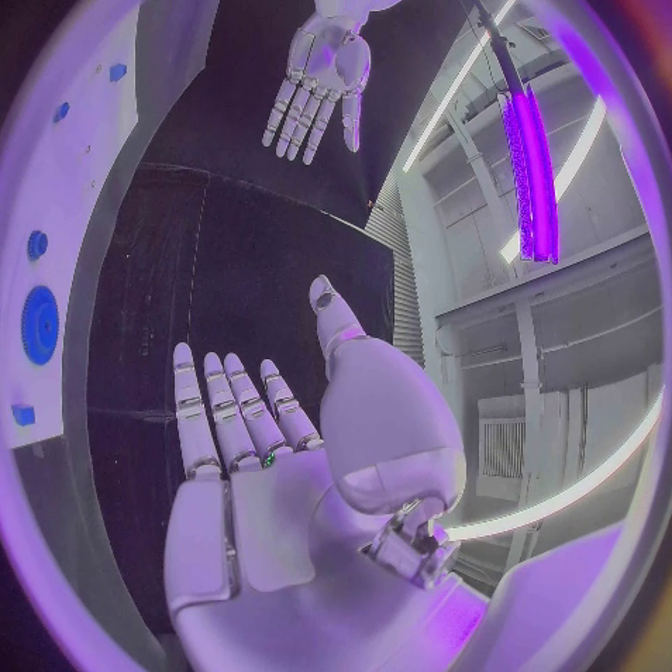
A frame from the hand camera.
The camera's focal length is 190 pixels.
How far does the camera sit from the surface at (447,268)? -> Approximately 87.8 in
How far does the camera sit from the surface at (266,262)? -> Approximately 29.2 in
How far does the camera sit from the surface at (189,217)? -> Approximately 23.2 in
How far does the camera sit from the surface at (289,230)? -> Approximately 32.8 in
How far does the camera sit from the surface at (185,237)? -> Approximately 23.3 in
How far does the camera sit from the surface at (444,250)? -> Approximately 89.9 in
